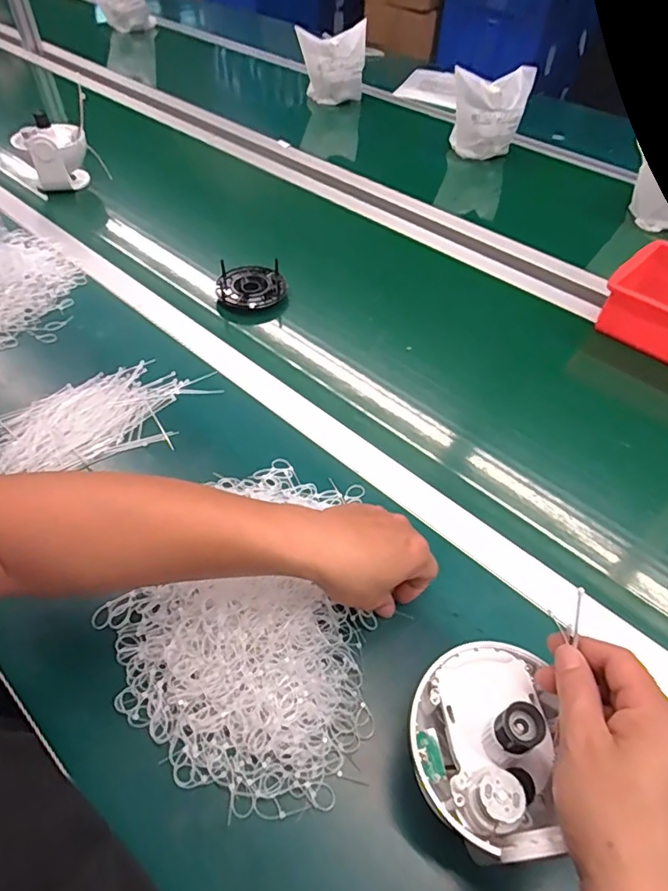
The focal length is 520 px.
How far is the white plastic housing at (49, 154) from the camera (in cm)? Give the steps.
Edge pixels: (42, 113), (42, 193)
Physical size: about 14.5 cm
Size in pixels = 193 - 113 = 80 px
Depth = focal length * physical size / size in pixels = 520 * 14.5 / 80 = 94.2 cm
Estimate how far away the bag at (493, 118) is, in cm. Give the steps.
Edge pixels: (462, 68), (462, 158)
Physical size: about 19.0 cm
Size in pixels = 158 - 68 = 90 px
Depth = focal length * physical size / size in pixels = 520 * 19.0 / 90 = 109.8 cm
